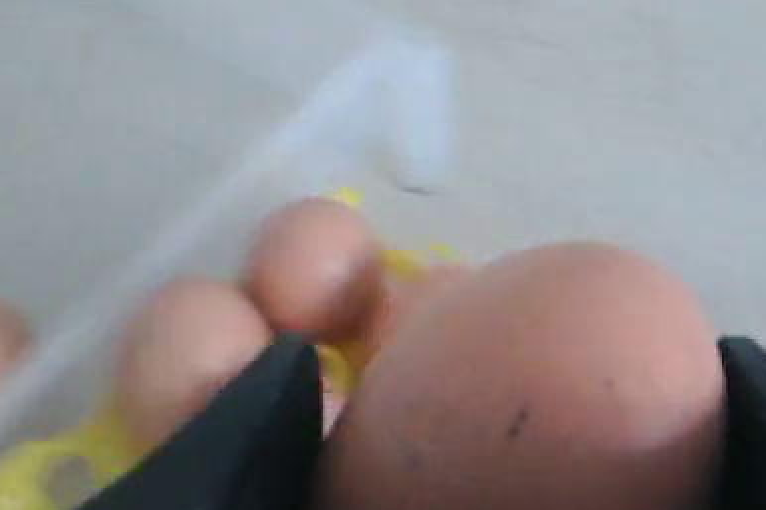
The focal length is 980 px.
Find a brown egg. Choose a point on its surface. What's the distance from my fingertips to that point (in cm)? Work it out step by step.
Where the fingertips would meet: at (516, 406), depth ≈ 12.0 cm
Brown egg: at (516, 475), depth ≈ 8.5 cm
Forward = object depth − fingertip depth = 8.5 − 12.0 = -3.5 cm
Right of the fingertips ≈ 0.0 cm
Down from the fingertips ≈ -0.3 cm
Distance = √(forward² + right² + down²) = √((-3.5)² + 0.0² + (-0.3)²) = 3.5 cm
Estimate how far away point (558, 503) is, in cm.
8.5
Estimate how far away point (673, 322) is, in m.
0.098
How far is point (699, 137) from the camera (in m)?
0.402
